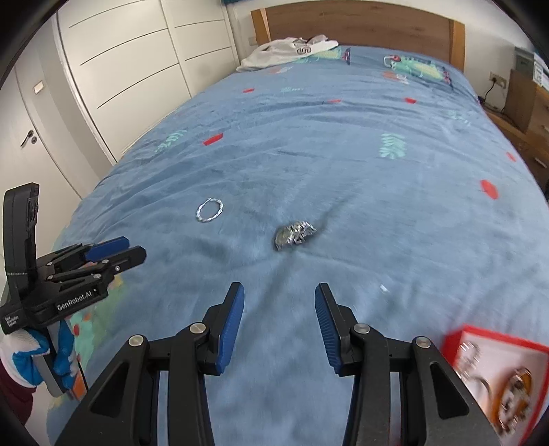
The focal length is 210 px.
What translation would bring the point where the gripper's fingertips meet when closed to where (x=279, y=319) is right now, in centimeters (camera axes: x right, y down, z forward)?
(-0.1, 4.1, 4.9)

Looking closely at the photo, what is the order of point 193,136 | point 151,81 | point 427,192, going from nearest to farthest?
point 427,192 < point 193,136 < point 151,81

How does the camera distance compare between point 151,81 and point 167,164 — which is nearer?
point 167,164

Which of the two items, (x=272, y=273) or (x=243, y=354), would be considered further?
(x=272, y=273)

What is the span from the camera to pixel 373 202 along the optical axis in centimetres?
23.7

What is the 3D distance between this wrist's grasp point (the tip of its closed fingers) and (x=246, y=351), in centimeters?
8.5

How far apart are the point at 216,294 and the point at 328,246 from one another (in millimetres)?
126

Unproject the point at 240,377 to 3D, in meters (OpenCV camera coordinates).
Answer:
(-0.035, 0.127, 0.154)

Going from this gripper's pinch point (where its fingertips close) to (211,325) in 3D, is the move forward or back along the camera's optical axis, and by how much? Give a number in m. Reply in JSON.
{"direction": "back", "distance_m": 0.049}

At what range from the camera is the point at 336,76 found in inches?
24.37

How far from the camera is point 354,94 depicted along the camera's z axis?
0.477 m

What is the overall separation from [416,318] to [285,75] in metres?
0.935

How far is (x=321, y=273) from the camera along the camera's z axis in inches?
7.74

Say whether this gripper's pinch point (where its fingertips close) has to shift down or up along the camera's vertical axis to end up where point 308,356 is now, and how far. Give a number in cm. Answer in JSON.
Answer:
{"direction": "down", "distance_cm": 6.6}

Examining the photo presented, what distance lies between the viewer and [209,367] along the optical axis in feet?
0.207

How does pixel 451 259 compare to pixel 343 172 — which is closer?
pixel 451 259

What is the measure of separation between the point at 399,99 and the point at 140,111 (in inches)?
49.27

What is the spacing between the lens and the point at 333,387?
0.440 ft

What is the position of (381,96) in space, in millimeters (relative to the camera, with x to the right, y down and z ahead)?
(292, -395, 462)

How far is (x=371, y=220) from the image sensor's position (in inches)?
8.79

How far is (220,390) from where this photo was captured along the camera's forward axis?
0.487 feet

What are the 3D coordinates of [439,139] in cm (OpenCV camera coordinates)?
(33.3, -19.8, 31.4)

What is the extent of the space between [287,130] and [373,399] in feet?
1.341

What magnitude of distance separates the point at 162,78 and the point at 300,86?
0.969 m

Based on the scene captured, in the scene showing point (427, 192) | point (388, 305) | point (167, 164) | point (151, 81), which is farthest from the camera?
point (151, 81)

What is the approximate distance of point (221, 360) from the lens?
66 mm

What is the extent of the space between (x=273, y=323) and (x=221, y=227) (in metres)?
0.135
